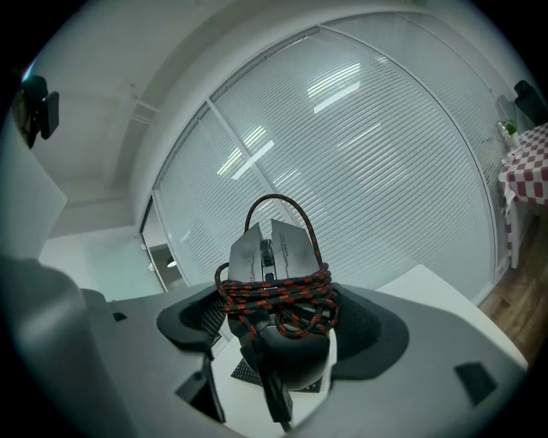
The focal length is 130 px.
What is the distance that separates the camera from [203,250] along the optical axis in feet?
3.082

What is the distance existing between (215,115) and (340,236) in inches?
49.04

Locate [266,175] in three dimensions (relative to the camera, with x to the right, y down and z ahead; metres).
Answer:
(-0.045, -0.239, 0.705)

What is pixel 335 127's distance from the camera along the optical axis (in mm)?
564

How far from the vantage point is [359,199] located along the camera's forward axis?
22.17 inches

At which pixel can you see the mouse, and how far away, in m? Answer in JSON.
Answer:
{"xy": [275, 252], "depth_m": 0.105}

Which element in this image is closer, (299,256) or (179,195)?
(299,256)

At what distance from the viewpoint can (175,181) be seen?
103.1 centimetres

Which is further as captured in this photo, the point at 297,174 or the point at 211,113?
the point at 211,113

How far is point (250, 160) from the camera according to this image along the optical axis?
732 mm

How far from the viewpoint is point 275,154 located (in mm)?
684

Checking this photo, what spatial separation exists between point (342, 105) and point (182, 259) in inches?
67.83

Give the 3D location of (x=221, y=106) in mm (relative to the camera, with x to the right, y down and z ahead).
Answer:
(-429, -901, 801)

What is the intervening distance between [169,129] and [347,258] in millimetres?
1885

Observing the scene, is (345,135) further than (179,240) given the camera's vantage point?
No

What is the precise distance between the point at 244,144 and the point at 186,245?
0.977 m

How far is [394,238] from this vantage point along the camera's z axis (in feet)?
1.675

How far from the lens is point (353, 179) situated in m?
0.565
